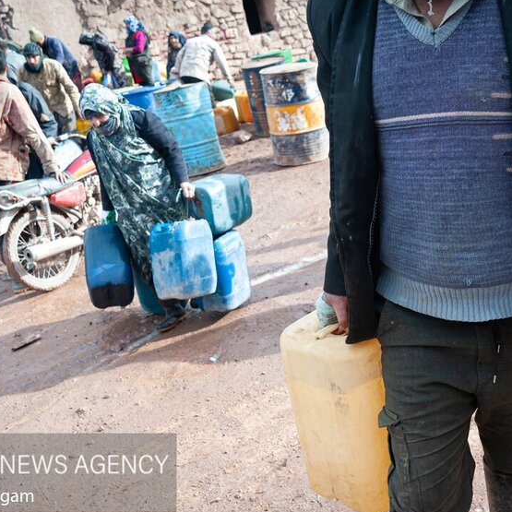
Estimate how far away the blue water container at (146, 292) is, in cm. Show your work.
Edges: (135, 274), (156, 315)
Real size ≈ 33.1 cm
Apparent size = √((156 - 135)² + (315 - 274)²) = 46 px
Focal length ≈ 710 px
Distance from the camera = focal length · real size / apparent size = 710 · 33.1 / 46 = 510.9 cm
